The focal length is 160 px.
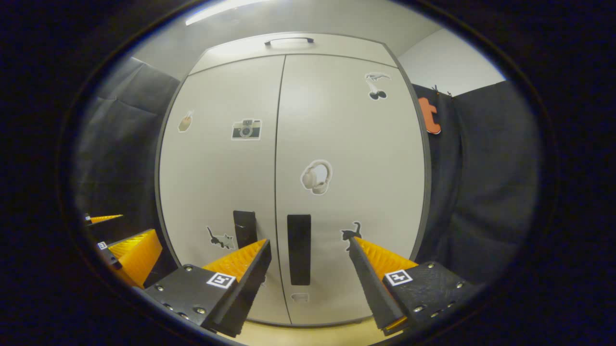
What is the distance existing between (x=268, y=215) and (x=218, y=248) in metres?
0.124

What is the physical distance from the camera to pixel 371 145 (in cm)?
21.6

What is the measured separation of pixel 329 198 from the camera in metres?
0.211

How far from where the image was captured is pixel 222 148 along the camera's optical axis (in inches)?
8.15

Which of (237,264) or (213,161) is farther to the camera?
(213,161)

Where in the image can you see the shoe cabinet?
[293,43]

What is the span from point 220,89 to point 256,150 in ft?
0.562

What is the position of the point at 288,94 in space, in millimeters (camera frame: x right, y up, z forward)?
(-34, 151, 215)

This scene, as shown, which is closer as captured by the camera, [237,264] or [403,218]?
[237,264]

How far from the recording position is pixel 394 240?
214 millimetres

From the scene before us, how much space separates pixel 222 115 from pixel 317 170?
18.8cm

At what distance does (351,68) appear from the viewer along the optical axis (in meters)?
0.223

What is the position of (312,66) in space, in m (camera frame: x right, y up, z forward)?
(0.006, 0.235, 0.220)

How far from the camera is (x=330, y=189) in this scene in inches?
8.34

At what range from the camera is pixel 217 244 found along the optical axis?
0.204m

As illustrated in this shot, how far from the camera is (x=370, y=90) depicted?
221 millimetres

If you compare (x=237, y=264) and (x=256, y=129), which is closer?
(x=237, y=264)

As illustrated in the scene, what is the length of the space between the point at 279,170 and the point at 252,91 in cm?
16.6
